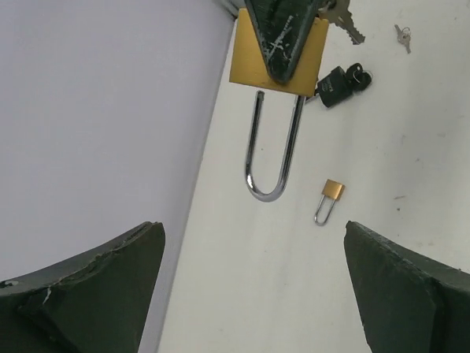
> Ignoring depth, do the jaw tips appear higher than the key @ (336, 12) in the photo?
No.
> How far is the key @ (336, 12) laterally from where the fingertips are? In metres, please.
0.051 m right.
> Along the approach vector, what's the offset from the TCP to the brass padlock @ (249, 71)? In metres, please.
0.105 m.
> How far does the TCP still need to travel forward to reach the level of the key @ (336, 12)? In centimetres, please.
12.9 cm.
